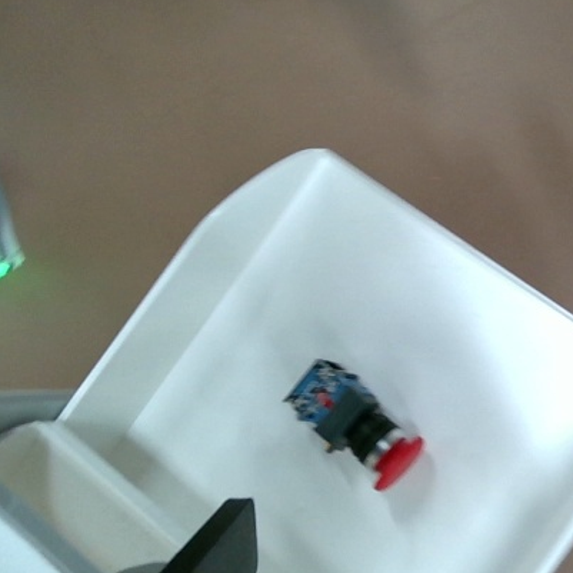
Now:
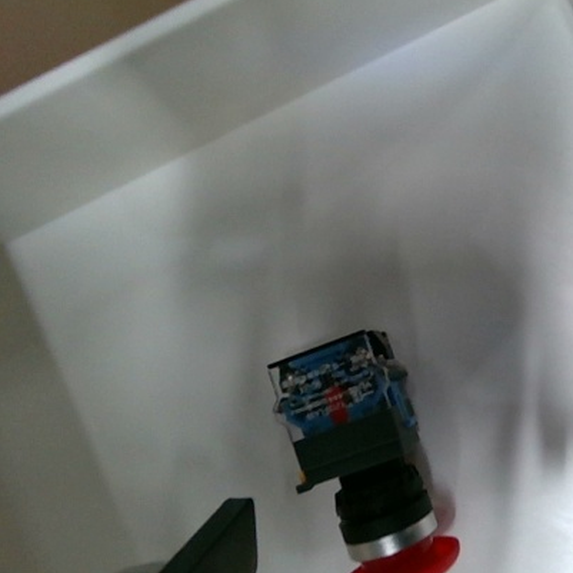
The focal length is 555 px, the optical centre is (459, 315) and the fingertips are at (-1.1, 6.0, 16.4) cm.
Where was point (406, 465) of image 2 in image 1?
[375, 414]
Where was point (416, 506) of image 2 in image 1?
[386, 424]
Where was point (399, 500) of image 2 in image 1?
[377, 424]
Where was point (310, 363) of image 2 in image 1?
[304, 388]
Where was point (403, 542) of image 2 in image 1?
[388, 442]
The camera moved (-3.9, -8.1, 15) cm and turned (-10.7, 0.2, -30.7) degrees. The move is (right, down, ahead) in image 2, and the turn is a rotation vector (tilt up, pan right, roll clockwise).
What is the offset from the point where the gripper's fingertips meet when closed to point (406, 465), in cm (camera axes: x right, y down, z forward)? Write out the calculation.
Match in image 1: (375, 414)
Lens distortion: small
With the camera's turn undone = (375, 414) rotated by (10.7, -0.2, 30.7) degrees = (362, 258)
Shift in y = 258 - 465 = -207 px
Pixels from centre = 258 - 315 = -57 px
Depth = (focal length · move down - pixels from centre · move ahead) / shift = (555 · (-8.1) - (-57) · 15) / (-207) = (-4495.5 - (-855)) / (-207) = -3640.5 / (-207) = 17.6 cm
Right of the camera = (x - centre x) · depth / focal length = (406 - 459) · 17.6 / 555 = -1.7 cm
Down from the camera = (y - centre y) · depth / focal length = (465 - 315) · 17.6 / 555 = 4.8 cm
From the fingertips = (right, down, depth) - fingertips = (-1.7, 4.8, 17.6) - (-1.1, 6.0, 16.4) = (-0.6, -1.2, 1.2) cm
Between the fingers? maybe
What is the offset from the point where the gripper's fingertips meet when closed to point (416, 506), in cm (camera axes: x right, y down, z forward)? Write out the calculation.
Match in image 1: (386, 424)
Lens distortion: small
With the camera's turn undone = (386, 424) rotated by (10.7, -0.2, 30.7) degrees = (367, 272)
Shift in y = 272 - 506 = -234 px
Pixels from centre = 272 - 315 = -43 px
Depth = (focal length · move down - pixels from centre · move ahead) / shift = (555 · (-8.1) - (-43) · 15) / (-234) = (-4495.5 - (-645)) / (-234) = -3850.5 / (-234) = 16.5 cm
Right of the camera = (x - centre x) · depth / focal length = (416 - 459) · 16.5 / 555 = -1.3 cm
Down from the camera = (y - centre y) · depth / focal length = (506 - 315) · 16.5 / 555 = 5.7 cm
From the fingertips = (right, down, depth) - fingertips = (-1.3, 5.7, 16.5) - (-1.1, 6.0, 16.4) = (-0.2, -0.3, 0.1) cm
Between the fingers? yes
